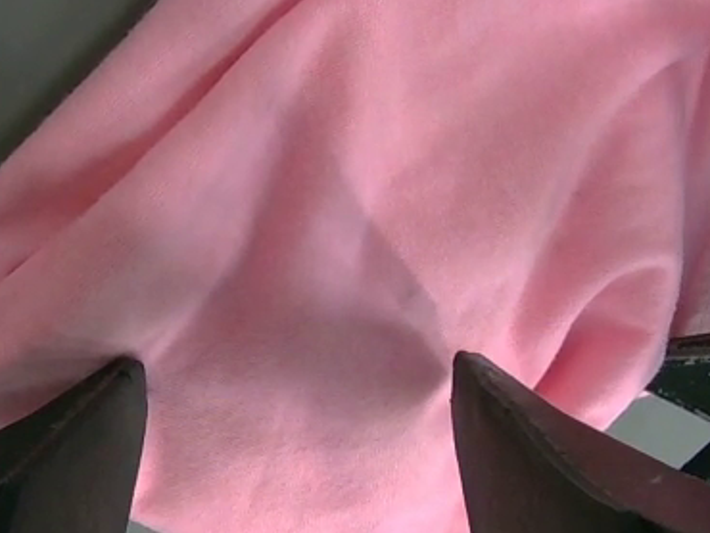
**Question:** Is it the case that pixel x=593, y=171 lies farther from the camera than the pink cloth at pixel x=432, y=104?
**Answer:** Yes.

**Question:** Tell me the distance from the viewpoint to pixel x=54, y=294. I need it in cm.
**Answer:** Approx. 11.4 cm.

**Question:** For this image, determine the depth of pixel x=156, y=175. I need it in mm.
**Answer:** Approx. 116 mm.

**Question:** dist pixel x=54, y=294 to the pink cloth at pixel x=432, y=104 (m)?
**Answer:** Approx. 0.075 m.

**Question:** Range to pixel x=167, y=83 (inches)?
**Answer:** Approx. 4.5 in.

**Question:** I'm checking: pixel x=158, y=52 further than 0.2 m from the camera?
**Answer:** No.

